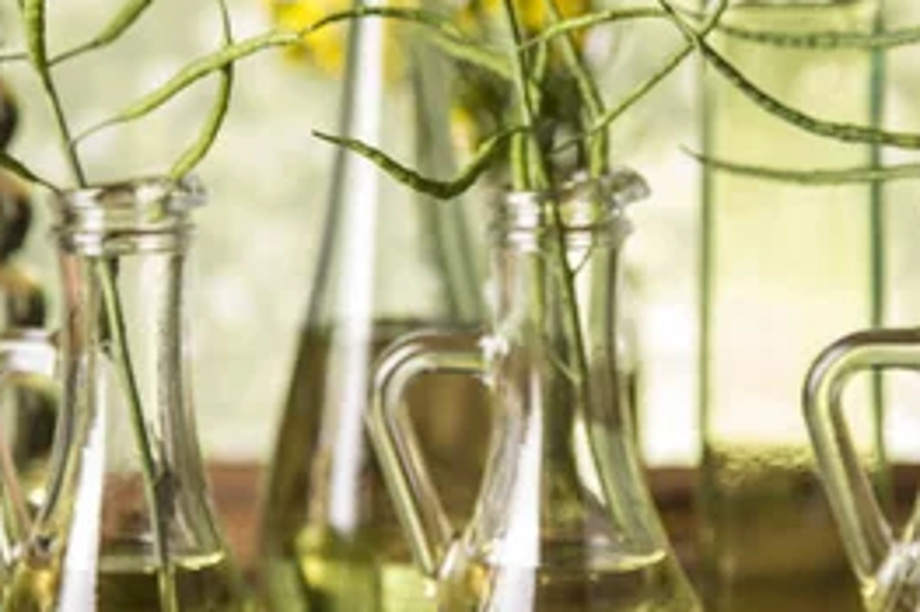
est. distance the bottle handle at column 841, row 438 to the spot at column 561, row 543 - 0.074 m.
farther one between the spot at column 369, row 26 and the spot at column 561, row 543 - The spot at column 369, row 26.
real distance the spot at column 603, row 368 to the spot at column 369, row 26 - 0.192 m.
depth at the bottle handle at column 841, row 438 - 0.884 m.
lens-to-spot at column 603, row 368 distance - 0.867 m.
viewer distance to the spot at column 127, row 239 - 0.852 m.
